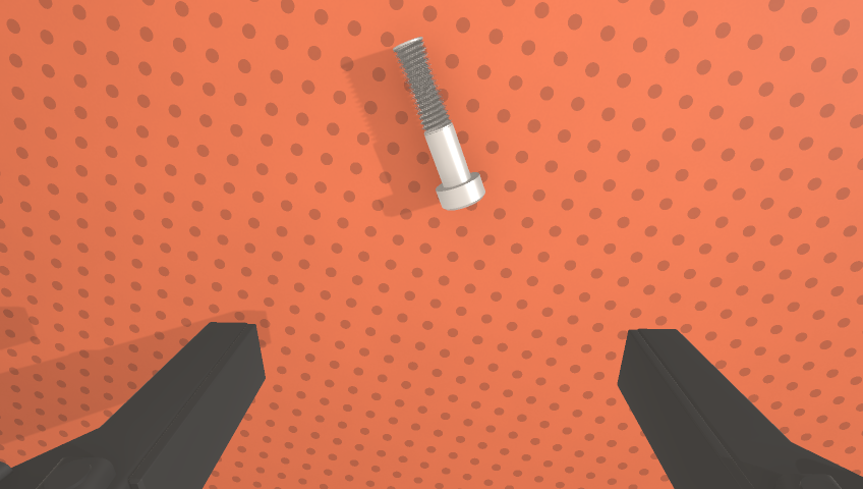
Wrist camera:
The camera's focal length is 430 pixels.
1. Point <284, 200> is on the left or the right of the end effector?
Left for point <284, 200>.
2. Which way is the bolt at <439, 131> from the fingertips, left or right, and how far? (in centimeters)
Estimate: 0.1cm to the left.
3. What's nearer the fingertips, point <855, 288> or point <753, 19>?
Point <753, 19> — that one's closer.
